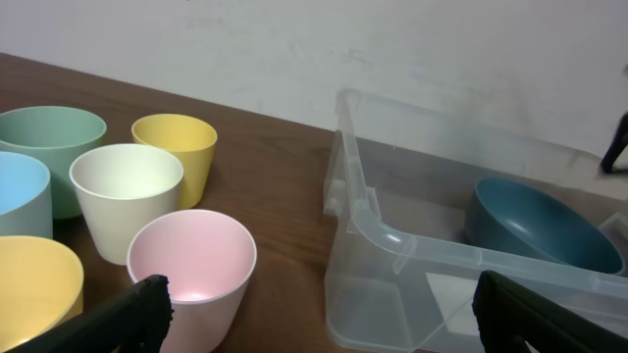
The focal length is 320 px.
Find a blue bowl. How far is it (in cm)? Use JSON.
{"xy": [520, 224], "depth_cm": 43.1}
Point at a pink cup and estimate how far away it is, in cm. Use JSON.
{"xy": [192, 246], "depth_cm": 23.7}
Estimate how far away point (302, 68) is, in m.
0.555
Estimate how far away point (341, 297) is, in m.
0.242
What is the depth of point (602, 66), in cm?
54.9
